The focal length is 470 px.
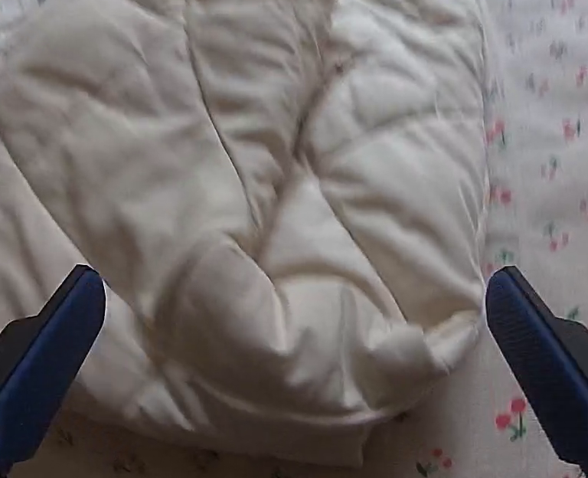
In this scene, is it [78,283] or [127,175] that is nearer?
[78,283]

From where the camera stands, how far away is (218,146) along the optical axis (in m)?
0.164

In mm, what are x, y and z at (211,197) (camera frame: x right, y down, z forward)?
(-26, -13, 148)

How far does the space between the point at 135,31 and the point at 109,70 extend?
0.022 meters

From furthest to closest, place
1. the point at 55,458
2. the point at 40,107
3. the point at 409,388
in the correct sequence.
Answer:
the point at 55,458, the point at 40,107, the point at 409,388

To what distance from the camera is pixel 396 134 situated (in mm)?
193

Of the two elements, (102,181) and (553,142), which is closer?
(102,181)

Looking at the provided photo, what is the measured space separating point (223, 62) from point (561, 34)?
0.758 ft

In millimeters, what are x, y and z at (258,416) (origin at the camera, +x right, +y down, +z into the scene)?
(-10, 51, 127)

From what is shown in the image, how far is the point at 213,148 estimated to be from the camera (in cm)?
16.3

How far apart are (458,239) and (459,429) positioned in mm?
76

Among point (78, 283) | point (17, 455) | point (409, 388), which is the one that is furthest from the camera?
point (409, 388)

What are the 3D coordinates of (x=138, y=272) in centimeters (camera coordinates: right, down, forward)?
(-4.7, 1.1, 14.1)

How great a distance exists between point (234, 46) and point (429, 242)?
0.353ft

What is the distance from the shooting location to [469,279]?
0.161m

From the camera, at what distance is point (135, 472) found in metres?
0.196

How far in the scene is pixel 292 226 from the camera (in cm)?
17.7

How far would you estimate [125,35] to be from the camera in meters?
0.181

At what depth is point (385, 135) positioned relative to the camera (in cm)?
19.3

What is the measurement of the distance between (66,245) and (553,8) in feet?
1.086

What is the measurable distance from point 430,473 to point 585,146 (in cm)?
17.7

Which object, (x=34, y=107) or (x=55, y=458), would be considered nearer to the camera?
(x=34, y=107)

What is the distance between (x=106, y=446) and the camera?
20.6 cm
